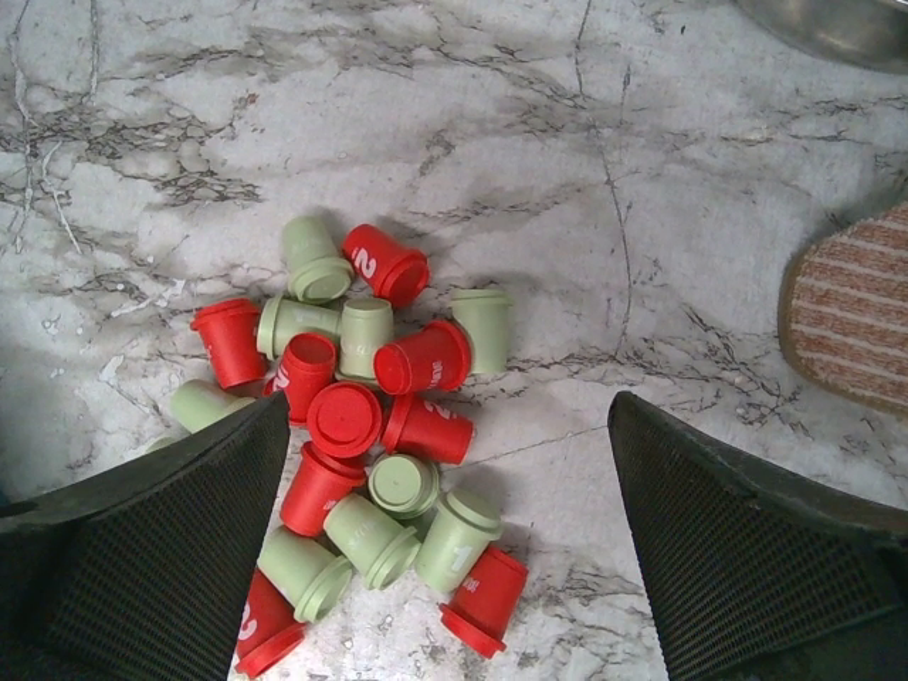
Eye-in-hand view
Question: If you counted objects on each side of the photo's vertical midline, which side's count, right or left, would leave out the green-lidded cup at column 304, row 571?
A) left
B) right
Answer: B) right

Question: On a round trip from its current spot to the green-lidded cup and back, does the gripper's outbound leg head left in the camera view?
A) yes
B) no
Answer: A) yes

